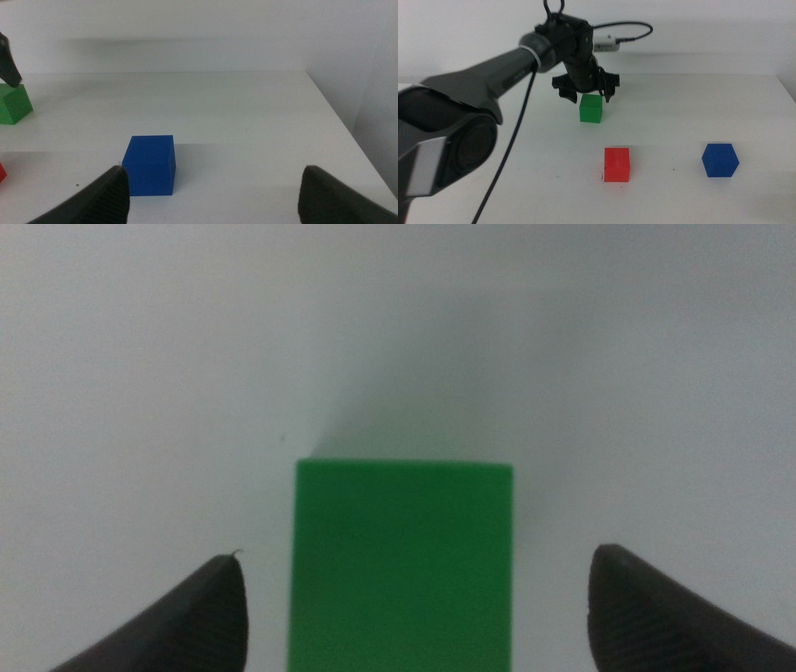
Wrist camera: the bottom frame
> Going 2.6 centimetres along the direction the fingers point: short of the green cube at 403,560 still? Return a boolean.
False
